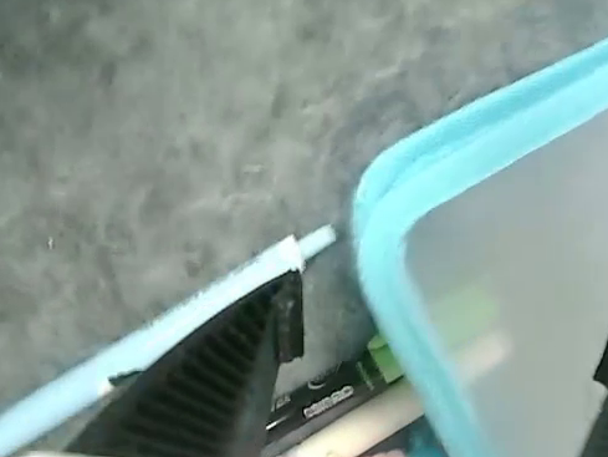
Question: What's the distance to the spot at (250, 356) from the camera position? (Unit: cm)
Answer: Maybe 10.7 centimetres.

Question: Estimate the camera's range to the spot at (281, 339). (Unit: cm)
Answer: It's about 12.2 centimetres away.

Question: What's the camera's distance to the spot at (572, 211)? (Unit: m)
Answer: Around 0.194 metres.

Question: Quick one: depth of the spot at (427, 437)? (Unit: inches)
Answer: 7.9 inches or so.

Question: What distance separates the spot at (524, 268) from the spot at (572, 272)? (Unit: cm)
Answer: Close to 1.9 centimetres.

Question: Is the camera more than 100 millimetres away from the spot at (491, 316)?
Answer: Yes.

